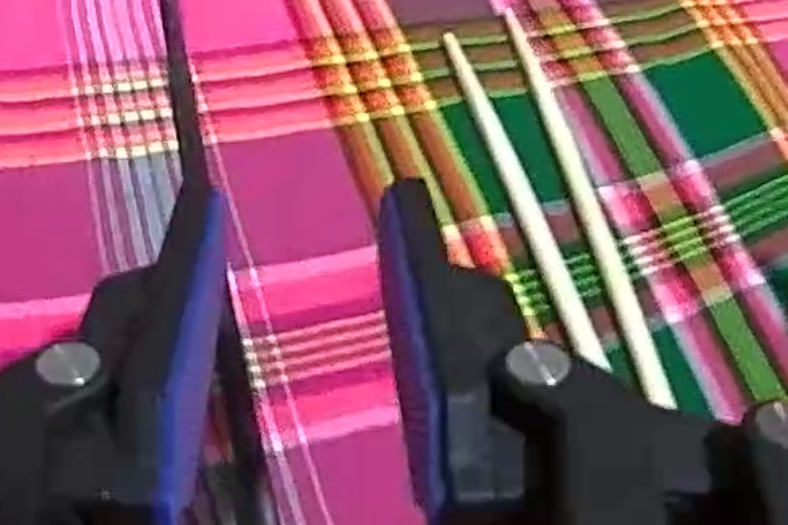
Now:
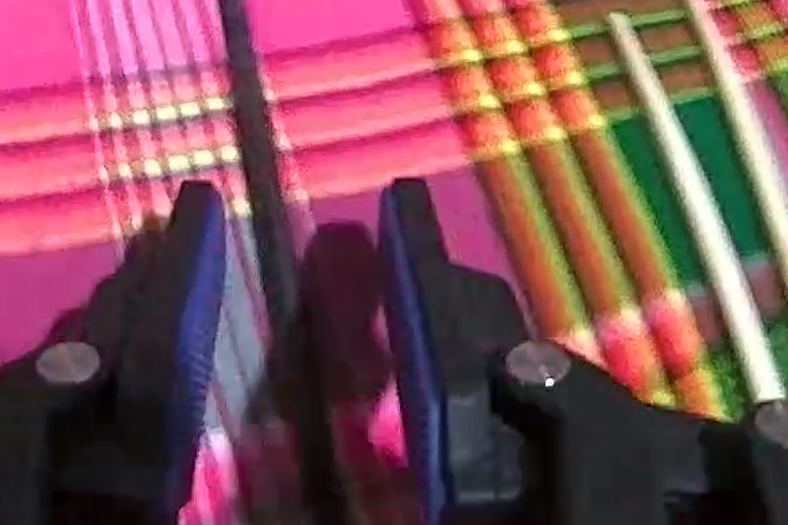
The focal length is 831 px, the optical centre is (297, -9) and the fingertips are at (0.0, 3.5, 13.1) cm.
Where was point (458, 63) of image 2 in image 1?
[328, 64]
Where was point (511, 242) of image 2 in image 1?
[361, 181]
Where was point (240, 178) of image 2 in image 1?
[172, 128]
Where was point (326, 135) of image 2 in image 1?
[232, 104]
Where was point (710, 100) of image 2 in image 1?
[525, 96]
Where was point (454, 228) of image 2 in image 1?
[320, 166]
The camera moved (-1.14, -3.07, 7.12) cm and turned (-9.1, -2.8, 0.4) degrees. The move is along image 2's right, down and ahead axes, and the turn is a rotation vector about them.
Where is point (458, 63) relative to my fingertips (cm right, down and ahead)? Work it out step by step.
In image 1: (328, 64)
Lens distortion: small
Without the rotation = (328, 64) rotated by (9.1, 2.8, -0.4) degrees = (369, -69)
Disparity in y = -69 - 63 = -132 px
Pixels from centre = -69 - (-9) = -60 px
Depth = (focal length * move down - pixels from centre * move ahead) / disparity = (831 * (-3.07) - (-60) * 7.12) / (-132) = (-2551.17 - (-427.2)) / (-132) = -2123.97 / (-132) = 16.1 cm
Right of the camera = (x - centre x) * depth / focal length = (458 - 297) * 16.1 / 831 = 3.1 cm
Down from the camera = (y - centre y) * depth / focal length = (63 - (-9)) * 16.1 / 831 = 1.4 cm
Offset = (right, down, depth) - fingertips = (3.1, 1.4, 16.1) - (0.0, 3.5, 13.1) = (3.1, -2.1, 3.0) cm
If I closed now, would that point be between the fingertips? no
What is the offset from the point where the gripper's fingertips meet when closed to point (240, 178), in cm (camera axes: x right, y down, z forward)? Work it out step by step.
In image 1: (172, 128)
Lens distortion: small
Without the rotation = (172, 128) rotated by (9.1, 2.8, -0.4) degrees = (215, -5)
Disparity in y = -5 - 178 = -183 px
Pixels from centre = -5 - (-9) = 4 px
Depth = (focal length * move down - pixels from centre * move ahead) / disparity = (831 * (-3.07) - 4 * 7.12) / (-183) = (-2551.17 - 28.48) / (-183) = -2579.65 / (-183) = 14.1 cm
Right of the camera = (x - centre x) * depth / focal length = (240 - 297) * 14.1 / 831 = -1.0 cm
Down from the camera = (y - centre y) * depth / focal length = (178 - (-9)) * 14.1 / 831 = 3.2 cm
Offset = (right, down, depth) - fingertips = (-1.0, 3.2, 14.1) - (0.0, 3.5, 13.1) = (-1.0, -0.3, 1.0) cm
If I closed now, would that point be between the fingertips? maybe
